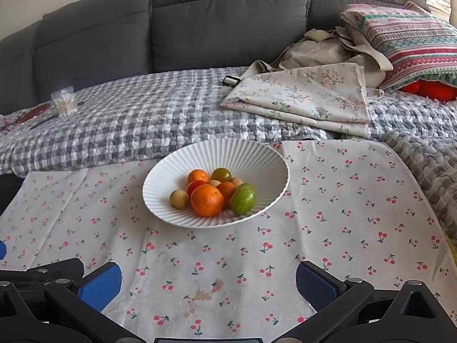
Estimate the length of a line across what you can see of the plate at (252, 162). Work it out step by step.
Actual span ~ 21.3 cm
Edge pixels: (143, 197), (288, 168)
Span in the image = sqrt((288 - 143)**2 + (197 - 168)**2) = 148 px
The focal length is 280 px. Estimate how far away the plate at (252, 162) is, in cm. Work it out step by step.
Depth = focal length * actual span / span in the image = 280 * 21.3 / 148 = 40.3 cm
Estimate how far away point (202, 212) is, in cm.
35.0
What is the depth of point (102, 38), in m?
0.901
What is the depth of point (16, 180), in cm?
59.7
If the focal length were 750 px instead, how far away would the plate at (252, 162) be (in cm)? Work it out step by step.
Depth = focal length * actual span / span in the image = 750 * 21.3 / 148 = 107.9 cm
